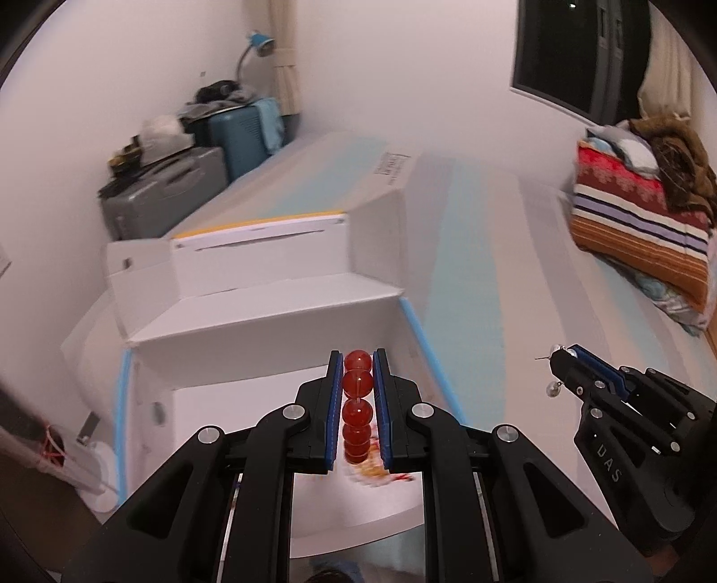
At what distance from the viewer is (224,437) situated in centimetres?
6.0

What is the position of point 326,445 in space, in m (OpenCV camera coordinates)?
(-0.008, 0.039, 0.064)

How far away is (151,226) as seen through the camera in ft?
2.062

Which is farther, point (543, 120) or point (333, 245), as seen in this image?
point (543, 120)

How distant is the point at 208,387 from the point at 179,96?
3.726 ft

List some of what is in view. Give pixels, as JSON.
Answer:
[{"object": "red bead bracelet", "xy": [357, 406]}]

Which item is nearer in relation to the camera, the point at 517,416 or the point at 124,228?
the point at 517,416

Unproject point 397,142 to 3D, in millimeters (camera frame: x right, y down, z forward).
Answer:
(185, -702, 1126)

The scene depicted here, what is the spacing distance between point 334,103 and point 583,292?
4.101 feet

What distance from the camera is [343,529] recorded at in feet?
0.742

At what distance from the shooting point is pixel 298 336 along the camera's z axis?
1.040 feet

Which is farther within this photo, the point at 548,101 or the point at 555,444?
the point at 548,101

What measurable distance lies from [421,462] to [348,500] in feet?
0.897

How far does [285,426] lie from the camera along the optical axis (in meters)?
0.066

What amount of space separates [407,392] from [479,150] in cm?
127.5

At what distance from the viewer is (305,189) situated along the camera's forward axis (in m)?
0.817

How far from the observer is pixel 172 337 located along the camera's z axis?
25.5cm

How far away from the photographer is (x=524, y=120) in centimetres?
85.8
